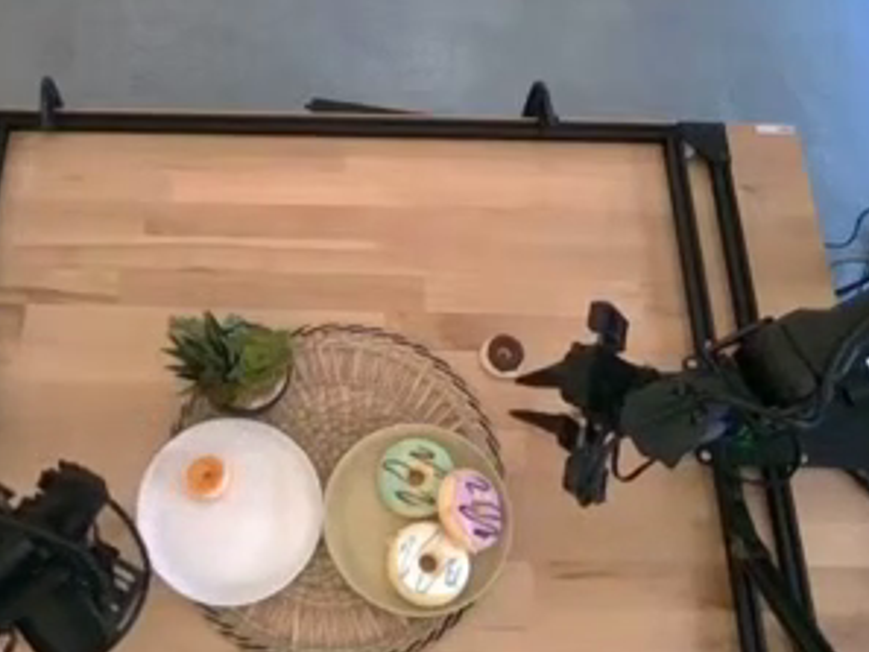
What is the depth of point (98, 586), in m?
0.857
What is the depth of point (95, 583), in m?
0.858
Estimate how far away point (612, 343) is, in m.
0.869
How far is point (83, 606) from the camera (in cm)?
75.7
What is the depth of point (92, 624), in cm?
75.0
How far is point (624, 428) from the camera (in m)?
0.826
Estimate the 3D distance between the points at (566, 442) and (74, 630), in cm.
45.0
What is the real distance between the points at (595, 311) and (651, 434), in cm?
16.7
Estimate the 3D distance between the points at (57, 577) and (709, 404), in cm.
52.2
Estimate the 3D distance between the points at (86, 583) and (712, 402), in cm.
56.6
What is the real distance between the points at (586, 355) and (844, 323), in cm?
20.0
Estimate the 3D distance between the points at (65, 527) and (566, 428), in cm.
46.0
